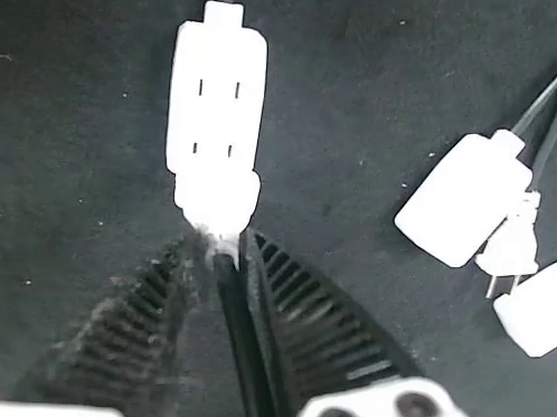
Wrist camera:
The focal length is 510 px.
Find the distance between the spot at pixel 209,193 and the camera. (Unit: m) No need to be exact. 0.14
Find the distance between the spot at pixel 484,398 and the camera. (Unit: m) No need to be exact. 0.30
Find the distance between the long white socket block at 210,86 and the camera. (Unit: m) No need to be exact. 0.15
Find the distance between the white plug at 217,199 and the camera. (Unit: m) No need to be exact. 0.14
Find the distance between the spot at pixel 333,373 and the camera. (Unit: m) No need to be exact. 0.09
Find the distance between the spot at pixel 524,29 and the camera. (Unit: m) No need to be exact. 0.19
